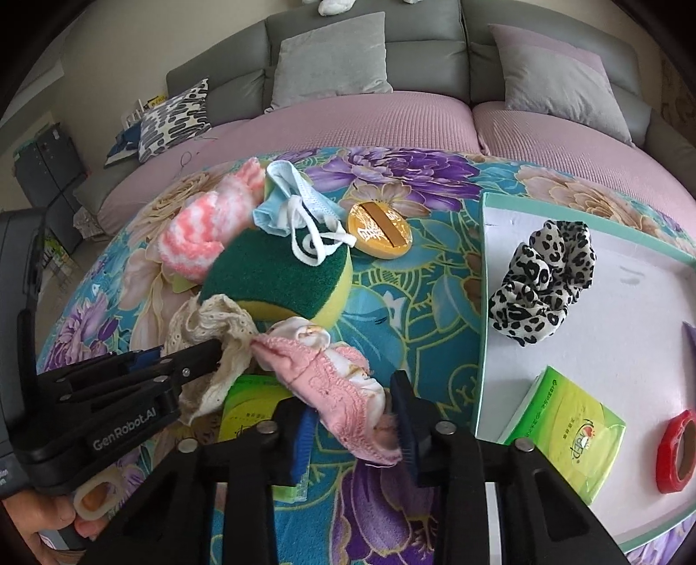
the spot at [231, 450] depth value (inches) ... 2.6
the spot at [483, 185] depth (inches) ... 8.9
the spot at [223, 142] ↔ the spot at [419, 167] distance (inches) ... 22.4
